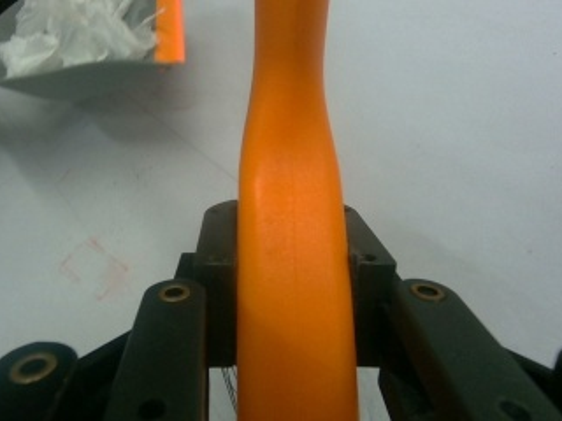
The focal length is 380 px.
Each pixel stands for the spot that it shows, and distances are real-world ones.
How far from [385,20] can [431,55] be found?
0.195 ft

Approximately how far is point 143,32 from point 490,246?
0.21 metres

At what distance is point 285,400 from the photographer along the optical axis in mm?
69

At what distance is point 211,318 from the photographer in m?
0.08

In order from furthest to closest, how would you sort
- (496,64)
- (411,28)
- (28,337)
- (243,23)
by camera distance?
1. (243,23)
2. (411,28)
3. (496,64)
4. (28,337)

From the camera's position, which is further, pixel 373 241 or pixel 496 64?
pixel 496 64

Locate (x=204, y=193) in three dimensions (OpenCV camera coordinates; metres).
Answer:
(-0.049, -0.011, 0.238)

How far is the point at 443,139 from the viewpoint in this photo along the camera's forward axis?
0.767ft

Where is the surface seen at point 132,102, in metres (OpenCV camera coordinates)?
(-0.125, -0.091, 0.310)

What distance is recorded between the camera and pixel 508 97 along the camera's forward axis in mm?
244

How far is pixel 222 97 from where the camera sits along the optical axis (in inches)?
11.57

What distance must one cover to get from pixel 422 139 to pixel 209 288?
0.20 meters

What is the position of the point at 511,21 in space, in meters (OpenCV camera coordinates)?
(0.161, -0.133, 0.284)

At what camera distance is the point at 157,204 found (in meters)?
0.24

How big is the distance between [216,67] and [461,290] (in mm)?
248

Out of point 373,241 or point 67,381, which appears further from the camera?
point 373,241

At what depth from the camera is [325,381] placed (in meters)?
0.07

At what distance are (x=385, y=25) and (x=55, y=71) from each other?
9.62 inches

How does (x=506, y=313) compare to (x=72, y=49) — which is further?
(x=72, y=49)

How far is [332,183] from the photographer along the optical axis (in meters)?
0.09

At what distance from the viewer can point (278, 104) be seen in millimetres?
91

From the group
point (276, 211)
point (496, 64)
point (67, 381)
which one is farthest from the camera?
point (496, 64)

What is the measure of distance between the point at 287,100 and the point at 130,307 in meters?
0.16
